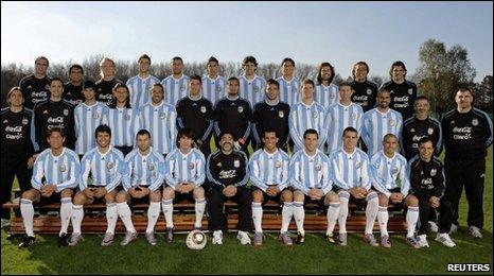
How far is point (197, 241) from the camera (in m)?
5.230
